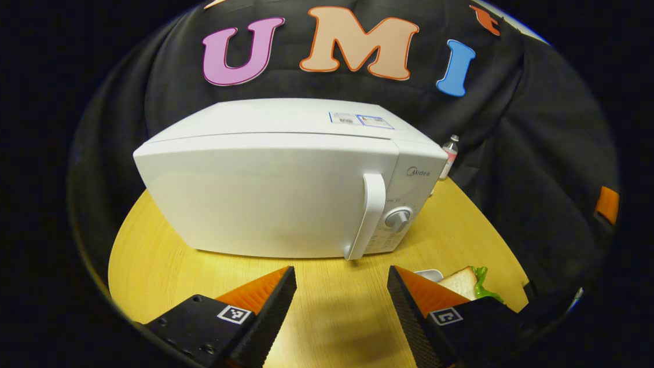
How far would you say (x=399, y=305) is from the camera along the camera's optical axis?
94 mm

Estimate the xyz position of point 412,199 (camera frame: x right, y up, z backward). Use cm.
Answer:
(11.6, -2.3, -23.0)

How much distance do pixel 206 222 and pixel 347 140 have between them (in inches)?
9.44

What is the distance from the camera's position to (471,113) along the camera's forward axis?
1.651 feet

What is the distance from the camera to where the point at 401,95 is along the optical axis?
0.512 metres

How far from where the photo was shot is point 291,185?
0.653ft

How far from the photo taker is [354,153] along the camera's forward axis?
0.179 metres

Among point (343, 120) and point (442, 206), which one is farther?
point (442, 206)

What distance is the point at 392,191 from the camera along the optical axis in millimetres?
219

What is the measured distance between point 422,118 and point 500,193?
1.822 feet

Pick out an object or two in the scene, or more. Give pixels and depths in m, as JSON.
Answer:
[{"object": "small white tray", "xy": [432, 275], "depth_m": 0.255}, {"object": "bottle", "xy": [452, 153], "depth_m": 0.483}, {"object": "round dial", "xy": [399, 217], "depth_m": 0.239}, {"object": "white microwave oven", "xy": [274, 189], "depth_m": 0.201}]

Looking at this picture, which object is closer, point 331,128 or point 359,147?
point 359,147

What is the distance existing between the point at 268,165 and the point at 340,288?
247 mm

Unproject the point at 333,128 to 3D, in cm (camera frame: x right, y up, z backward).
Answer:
(0.7, 7.4, -20.8)

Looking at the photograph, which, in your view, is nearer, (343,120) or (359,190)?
(359,190)

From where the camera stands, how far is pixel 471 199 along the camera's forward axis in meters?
0.765

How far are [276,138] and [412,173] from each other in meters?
0.158

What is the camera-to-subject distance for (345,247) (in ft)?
0.935
